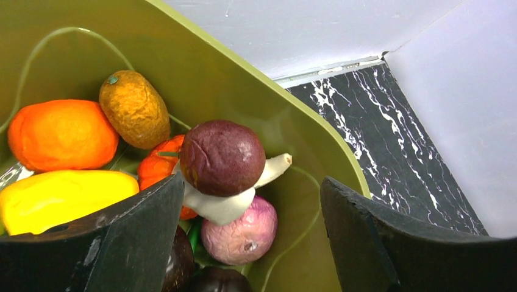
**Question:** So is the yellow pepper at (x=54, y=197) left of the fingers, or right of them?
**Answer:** left

